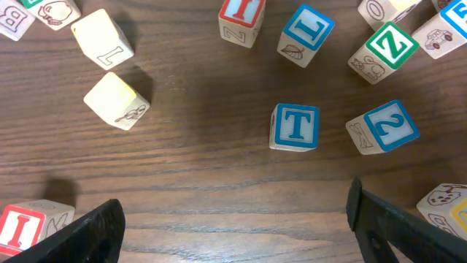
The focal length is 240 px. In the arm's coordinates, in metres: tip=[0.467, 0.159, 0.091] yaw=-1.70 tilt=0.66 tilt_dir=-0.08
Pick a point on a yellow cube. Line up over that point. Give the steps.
Yellow cube: at (119, 105)
Going straight down, the gripper lands at: (236, 201)
Error right in the picture: about -0.085 m
Error up in the picture: about 0.069 m
Picture right, in the arm's axes = (cos(yaw), sin(yaw)) = (cos(-1.70), sin(-1.70)) = (-0.129, -0.992)
Picture up, in the arm's axes = (-sin(yaw), cos(yaw)) = (0.992, -0.129)
Move = error right * picture right + error up * picture up = -0.085 * (-0.129, -0.992) + 0.069 * (0.992, -0.129) = (0.079, 0.075) m
Target = tip + move = (0.467, 0.159) + (0.079, 0.075) = (0.546, 0.234) m
Distance to move = sqrt(0.079^2 + 0.075^2) = 0.109 m
Lined up to begin with (within 0.02 m)? 0.109 >= 0.02, so no
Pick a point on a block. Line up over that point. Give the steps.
Block: at (310, 25)
Going straight down, the gripper lands at: (236, 201)
Error right in the picture: about 0.057 m
Error up in the picture: about 0.130 m
Picture right, in the arm's axes = (cos(yaw), sin(yaw)) = (cos(-1.70), sin(-1.70)) = (-0.129, -0.992)
Picture up, in the arm's axes = (-sin(yaw), cos(yaw)) = (0.992, -0.129)
Move = error right * picture right + error up * picture up = 0.057 * (-0.129, -0.992) + 0.130 * (0.992, -0.129) = (0.122, -0.073) m
Target = tip + move = (0.467, 0.159) + (0.122, -0.073) = (0.589, 0.086) m
Distance to move = sqrt(0.122^2 + (-0.073)^2) = 0.142 m
Lined up to begin with (within 0.02 m)? 0.142 >= 0.02, so no
